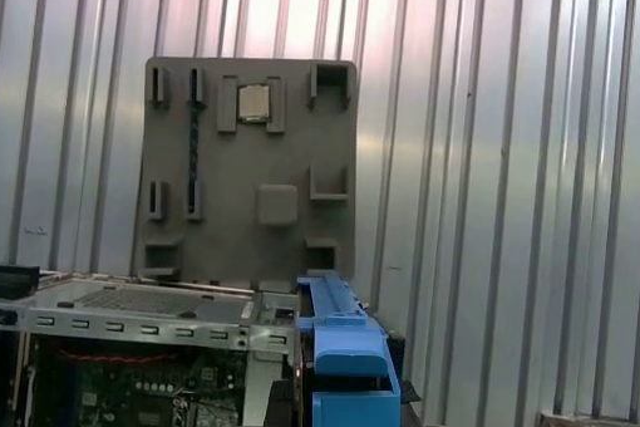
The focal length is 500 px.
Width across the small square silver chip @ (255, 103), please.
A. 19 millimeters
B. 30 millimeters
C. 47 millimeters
B
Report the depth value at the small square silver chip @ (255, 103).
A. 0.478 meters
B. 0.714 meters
A
